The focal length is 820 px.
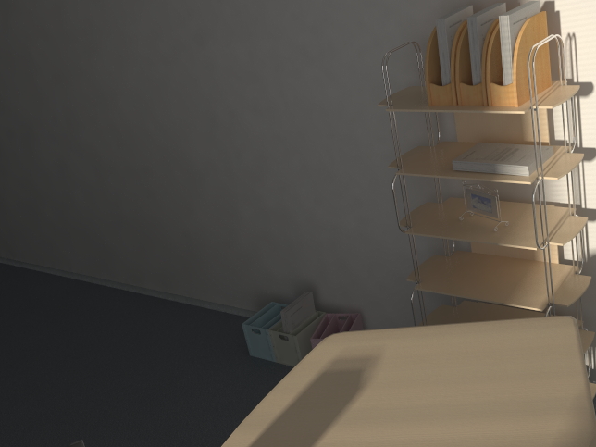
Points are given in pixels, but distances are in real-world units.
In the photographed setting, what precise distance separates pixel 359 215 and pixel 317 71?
0.70m

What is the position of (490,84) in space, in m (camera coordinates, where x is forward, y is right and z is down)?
(2.75, 0.65, -0.47)

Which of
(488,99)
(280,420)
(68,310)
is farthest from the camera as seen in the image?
(68,310)

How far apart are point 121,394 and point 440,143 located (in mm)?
2111

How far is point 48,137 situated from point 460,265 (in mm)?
3015

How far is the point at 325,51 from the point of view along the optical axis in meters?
3.61

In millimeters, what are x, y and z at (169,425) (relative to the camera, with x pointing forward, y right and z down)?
(3870, -603, 952)

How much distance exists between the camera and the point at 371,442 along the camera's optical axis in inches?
43.5

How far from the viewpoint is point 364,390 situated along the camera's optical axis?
1.22m

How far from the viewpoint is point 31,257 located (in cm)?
609

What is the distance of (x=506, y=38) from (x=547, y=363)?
1.70m

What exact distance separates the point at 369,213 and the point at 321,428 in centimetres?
272

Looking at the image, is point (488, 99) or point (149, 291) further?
point (149, 291)

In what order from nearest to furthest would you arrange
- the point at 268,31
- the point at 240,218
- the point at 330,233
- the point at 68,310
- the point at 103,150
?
the point at 268,31 → the point at 330,233 → the point at 240,218 → the point at 103,150 → the point at 68,310

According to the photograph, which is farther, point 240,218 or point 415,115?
point 240,218

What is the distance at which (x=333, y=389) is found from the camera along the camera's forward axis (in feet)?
4.08

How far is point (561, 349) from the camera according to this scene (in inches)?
47.8

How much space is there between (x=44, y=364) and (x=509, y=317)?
8.83 ft

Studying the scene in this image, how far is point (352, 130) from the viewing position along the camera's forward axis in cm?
370

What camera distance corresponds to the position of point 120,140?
4.81 meters

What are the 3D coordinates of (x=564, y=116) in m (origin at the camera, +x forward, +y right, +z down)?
(3.03, 0.99, -0.40)

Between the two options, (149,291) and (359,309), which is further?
(149,291)

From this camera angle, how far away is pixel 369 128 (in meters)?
3.63
